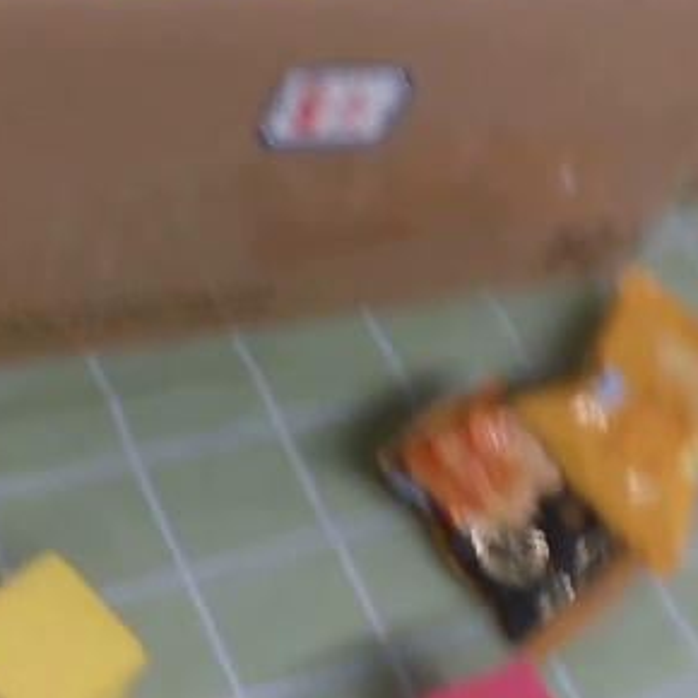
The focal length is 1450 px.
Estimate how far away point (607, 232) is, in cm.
47.6
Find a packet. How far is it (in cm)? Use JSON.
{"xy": [552, 492], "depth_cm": 44.9}
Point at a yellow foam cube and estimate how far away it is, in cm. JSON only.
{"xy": [32, 663], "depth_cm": 34.5}
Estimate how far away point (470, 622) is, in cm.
43.4
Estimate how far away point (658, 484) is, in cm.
45.2
